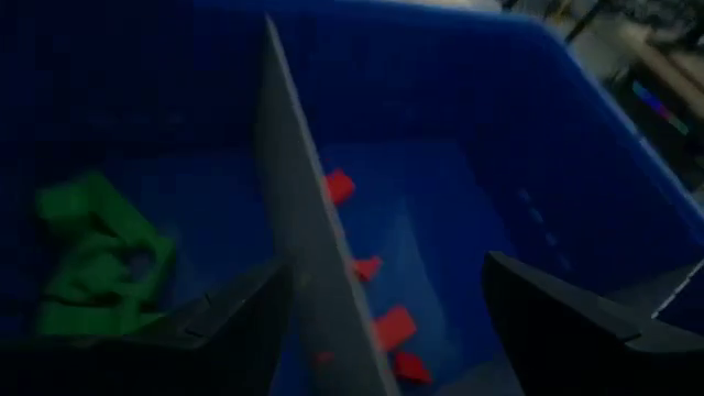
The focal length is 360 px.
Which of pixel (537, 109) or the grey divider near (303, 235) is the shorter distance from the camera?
the grey divider near (303, 235)
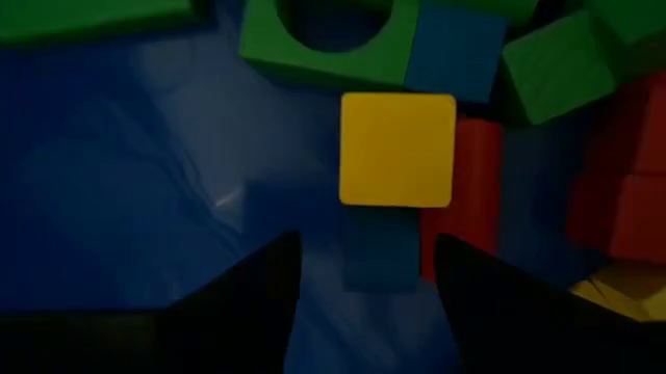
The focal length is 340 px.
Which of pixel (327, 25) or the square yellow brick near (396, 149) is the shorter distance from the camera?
the square yellow brick near (396, 149)
